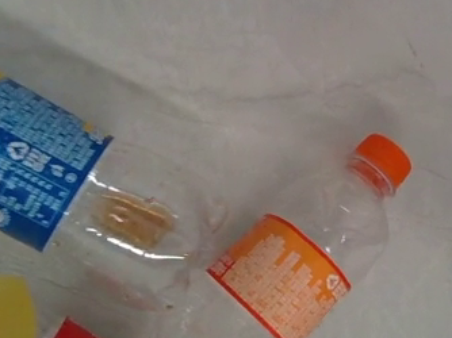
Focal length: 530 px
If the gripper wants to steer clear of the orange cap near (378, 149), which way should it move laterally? Left
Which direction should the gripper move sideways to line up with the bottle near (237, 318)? Left
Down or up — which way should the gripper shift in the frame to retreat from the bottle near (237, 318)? Up
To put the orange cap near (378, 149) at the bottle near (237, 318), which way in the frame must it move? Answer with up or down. Down
